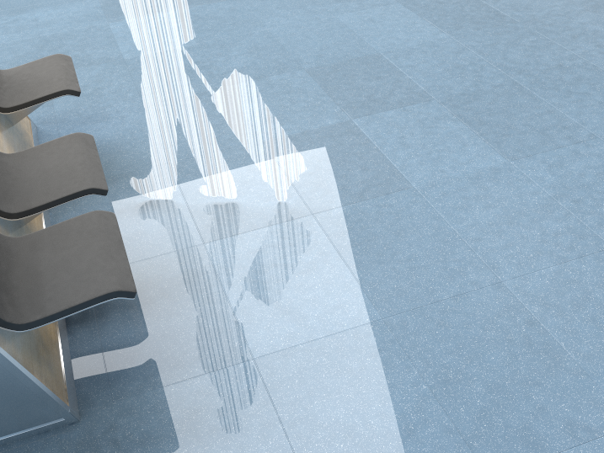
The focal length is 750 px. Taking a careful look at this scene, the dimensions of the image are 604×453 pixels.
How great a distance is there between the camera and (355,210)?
3280 mm

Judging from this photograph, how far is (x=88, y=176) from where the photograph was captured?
289cm

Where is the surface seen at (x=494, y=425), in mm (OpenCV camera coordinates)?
(592, 611, 2274)

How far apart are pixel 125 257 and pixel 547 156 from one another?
2.07 metres

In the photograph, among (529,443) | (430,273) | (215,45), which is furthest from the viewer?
(215,45)

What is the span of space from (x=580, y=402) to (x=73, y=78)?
2.75 m

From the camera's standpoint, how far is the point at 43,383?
7.64 feet

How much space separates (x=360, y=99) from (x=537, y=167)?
3.69 ft

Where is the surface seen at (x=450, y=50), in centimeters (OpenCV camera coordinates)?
(91, -108, 460)

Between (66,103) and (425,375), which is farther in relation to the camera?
(66,103)

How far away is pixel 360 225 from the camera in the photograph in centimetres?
319

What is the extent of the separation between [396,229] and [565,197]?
0.76m

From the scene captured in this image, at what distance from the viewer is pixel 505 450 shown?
220 cm

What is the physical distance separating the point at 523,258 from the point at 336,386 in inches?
38.4

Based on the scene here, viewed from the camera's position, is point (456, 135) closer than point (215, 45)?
Yes

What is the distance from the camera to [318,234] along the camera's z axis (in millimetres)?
3155

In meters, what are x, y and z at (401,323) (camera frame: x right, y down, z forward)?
(0.36, 0.35, 2.67)

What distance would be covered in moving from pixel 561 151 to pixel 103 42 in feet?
10.5

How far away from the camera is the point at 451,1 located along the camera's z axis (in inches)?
208

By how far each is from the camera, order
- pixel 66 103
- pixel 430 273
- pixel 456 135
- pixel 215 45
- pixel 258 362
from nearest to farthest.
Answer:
1. pixel 258 362
2. pixel 430 273
3. pixel 456 135
4. pixel 66 103
5. pixel 215 45

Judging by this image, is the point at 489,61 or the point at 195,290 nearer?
the point at 195,290

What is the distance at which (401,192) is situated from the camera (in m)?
3.37

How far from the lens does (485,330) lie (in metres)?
2.61
